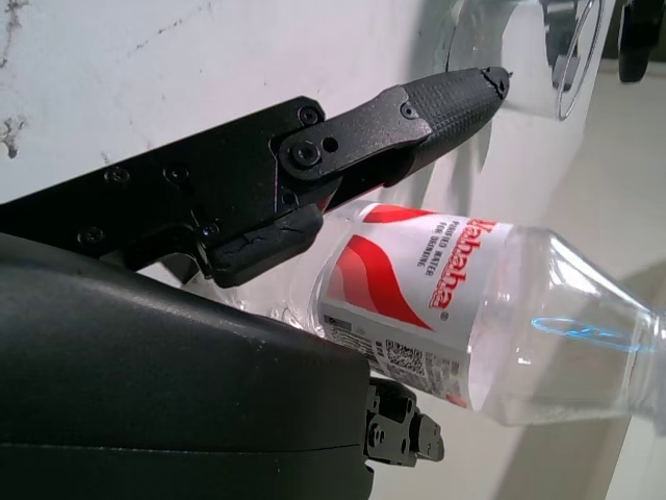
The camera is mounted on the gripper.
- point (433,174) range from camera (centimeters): 29.7
